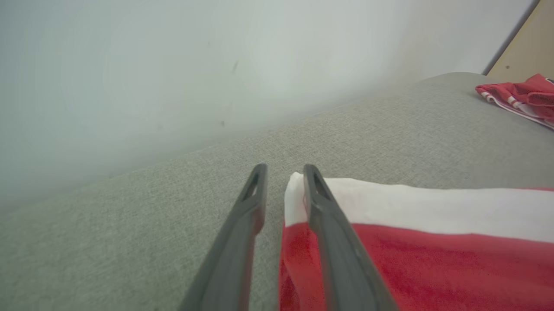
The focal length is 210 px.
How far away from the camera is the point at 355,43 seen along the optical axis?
0.412 m

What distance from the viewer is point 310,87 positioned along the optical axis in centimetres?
42.1

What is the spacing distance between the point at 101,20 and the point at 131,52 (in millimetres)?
38

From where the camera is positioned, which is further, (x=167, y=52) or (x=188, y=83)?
(x=188, y=83)

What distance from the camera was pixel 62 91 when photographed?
21.4 cm

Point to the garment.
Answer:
(390, 242)

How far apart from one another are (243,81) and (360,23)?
10.12 inches

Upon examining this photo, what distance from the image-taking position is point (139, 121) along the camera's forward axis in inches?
10.98

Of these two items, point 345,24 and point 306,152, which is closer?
point 306,152

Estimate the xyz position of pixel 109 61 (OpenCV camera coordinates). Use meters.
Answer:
(-0.183, -0.112, 0.223)

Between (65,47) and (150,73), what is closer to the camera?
(65,47)

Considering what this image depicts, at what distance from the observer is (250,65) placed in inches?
12.60

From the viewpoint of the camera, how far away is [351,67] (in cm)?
44.6

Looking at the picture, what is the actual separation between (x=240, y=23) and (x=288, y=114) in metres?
0.192

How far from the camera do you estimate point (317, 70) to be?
40.2cm

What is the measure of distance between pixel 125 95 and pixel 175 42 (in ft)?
0.294

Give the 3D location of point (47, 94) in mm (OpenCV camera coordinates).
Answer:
(-240, -73, 208)

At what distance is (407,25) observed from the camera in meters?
0.420
